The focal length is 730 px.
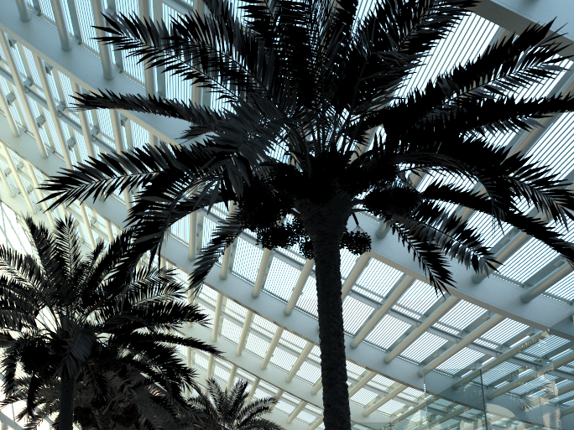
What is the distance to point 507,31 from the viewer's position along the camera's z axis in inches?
332

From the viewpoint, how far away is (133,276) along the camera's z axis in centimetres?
1253

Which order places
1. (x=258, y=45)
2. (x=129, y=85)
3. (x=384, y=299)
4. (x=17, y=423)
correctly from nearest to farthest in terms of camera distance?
(x=258, y=45) → (x=129, y=85) → (x=384, y=299) → (x=17, y=423)

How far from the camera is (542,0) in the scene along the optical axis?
792 cm

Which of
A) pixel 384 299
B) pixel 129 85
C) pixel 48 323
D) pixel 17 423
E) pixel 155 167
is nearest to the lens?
pixel 155 167

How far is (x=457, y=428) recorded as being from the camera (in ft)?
19.4

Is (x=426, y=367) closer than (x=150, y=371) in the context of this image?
No

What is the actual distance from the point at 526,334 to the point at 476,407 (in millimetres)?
9968

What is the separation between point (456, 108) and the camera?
742 cm

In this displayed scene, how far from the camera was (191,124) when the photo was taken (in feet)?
44.2

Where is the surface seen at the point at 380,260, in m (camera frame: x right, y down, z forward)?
(1.70, 0.83, 13.38)

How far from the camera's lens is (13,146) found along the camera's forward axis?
19.9 metres

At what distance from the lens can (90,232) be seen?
22.8m

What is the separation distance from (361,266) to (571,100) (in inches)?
349

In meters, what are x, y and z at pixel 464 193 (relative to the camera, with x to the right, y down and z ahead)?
(1.71, -0.20, 7.23)

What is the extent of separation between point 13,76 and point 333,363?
12794mm

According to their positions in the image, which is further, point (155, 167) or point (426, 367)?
point (426, 367)

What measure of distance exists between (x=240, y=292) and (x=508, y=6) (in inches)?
486

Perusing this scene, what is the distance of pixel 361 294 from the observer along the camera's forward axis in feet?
53.2

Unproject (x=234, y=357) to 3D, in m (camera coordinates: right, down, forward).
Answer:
(-1.78, 4.80, 24.36)

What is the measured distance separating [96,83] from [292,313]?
7.88 m

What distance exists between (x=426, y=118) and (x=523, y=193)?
1.43 meters

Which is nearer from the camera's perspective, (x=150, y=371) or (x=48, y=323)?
(x=150, y=371)
